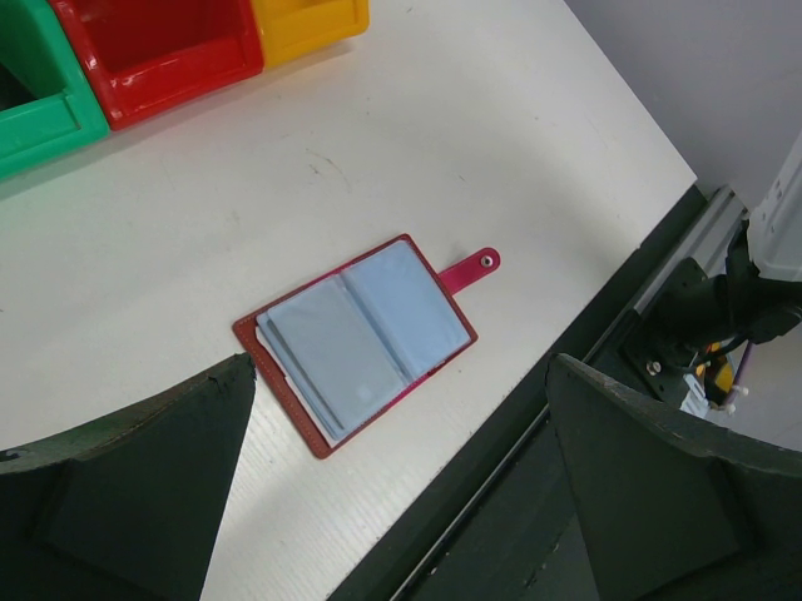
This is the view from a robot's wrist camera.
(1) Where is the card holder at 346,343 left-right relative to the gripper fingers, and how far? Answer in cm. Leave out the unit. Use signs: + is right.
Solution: -4
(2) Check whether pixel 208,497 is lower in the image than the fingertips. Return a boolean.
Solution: true
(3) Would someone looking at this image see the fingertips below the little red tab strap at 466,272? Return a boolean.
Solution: true
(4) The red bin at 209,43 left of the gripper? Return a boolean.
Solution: true
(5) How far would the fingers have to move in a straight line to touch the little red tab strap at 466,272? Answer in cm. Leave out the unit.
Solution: 26
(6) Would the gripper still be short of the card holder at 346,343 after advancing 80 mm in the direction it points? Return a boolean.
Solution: true
